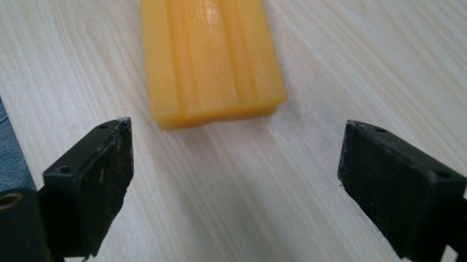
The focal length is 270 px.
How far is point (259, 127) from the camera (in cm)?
16.6
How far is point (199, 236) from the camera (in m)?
0.150
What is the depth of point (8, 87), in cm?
17.6
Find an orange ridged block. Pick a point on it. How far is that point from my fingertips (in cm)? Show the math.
Where the fingertips would meet: pixel (230, 127), depth ~ 11.2 cm
Orange ridged block: pixel (216, 81), depth ~ 14.4 cm
Ahead = object depth - fingertip depth = 14.4 - 11.2 = 3.2 cm
Right of the fingertips ~ -0.5 cm
Down from the fingertips ~ -2.3 cm
Total distance = sqrt(ahead**2 + right**2 + down**2) = sqrt(3.2**2 + (-0.5)**2 + (-2.3)**2) = 4.0 cm
